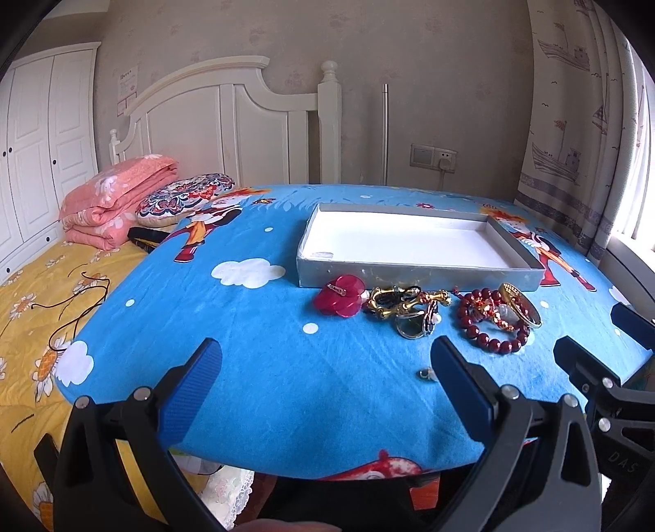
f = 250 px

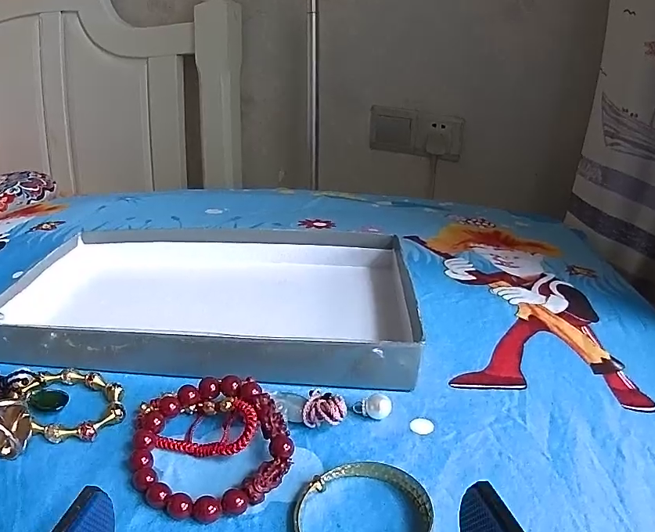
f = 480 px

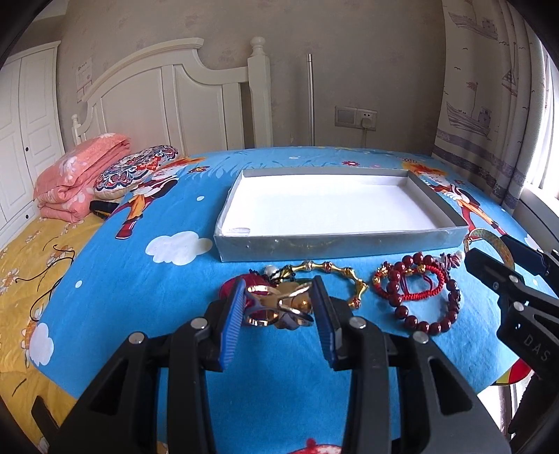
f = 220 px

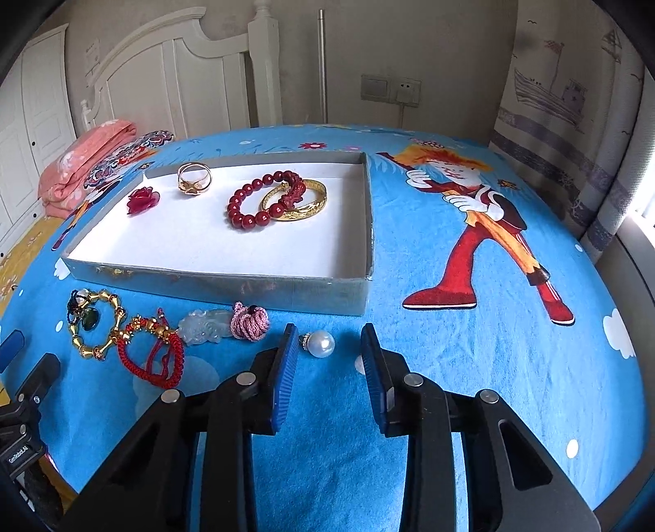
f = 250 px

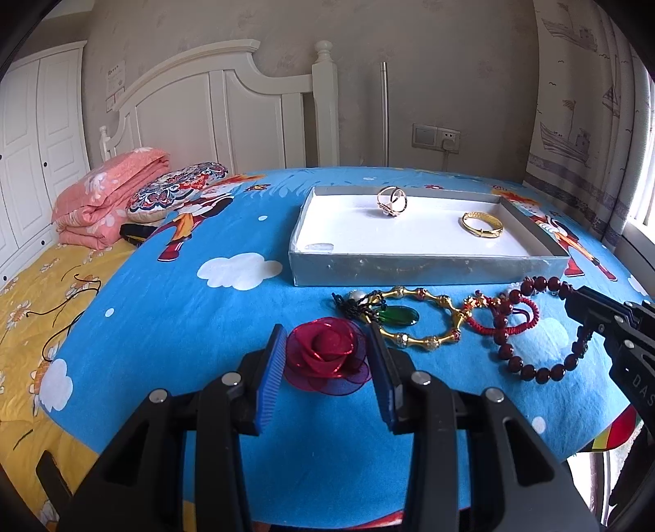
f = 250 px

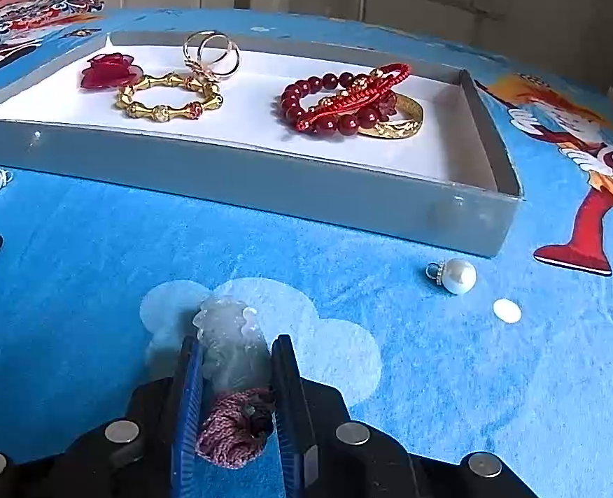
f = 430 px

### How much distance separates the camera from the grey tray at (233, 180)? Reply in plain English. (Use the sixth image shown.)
Along the camera's viewing axis, the grey tray at (233, 180) is 17.7 centimeters out.

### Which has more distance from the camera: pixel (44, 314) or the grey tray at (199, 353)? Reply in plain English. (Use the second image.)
Of the pair the grey tray at (199, 353) and pixel (44, 314), the one farther out is pixel (44, 314).

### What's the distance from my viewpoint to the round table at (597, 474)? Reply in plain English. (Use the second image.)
The z-distance from the camera to the round table at (597, 474) is 20.7 centimeters.

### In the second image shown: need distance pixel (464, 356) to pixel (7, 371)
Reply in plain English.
Measured in 3D, the distance from pixel (464, 356) to pixel (7, 371) is 30.3 centimeters.

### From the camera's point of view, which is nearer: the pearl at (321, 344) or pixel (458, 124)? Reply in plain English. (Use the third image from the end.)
Of the pearl at (321, 344) and pixel (458, 124), the camera is closer to the pearl at (321, 344).

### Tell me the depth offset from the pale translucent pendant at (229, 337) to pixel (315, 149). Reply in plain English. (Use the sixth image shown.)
Pixel (315, 149) is more remote from the camera than the pale translucent pendant at (229, 337) by 11.1 centimeters.

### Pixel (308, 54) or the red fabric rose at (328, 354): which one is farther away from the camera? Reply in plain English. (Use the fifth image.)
Comparing pixel (308, 54) with the red fabric rose at (328, 354), the object at greater depth is pixel (308, 54).

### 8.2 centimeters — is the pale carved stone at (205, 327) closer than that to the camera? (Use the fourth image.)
Nope.

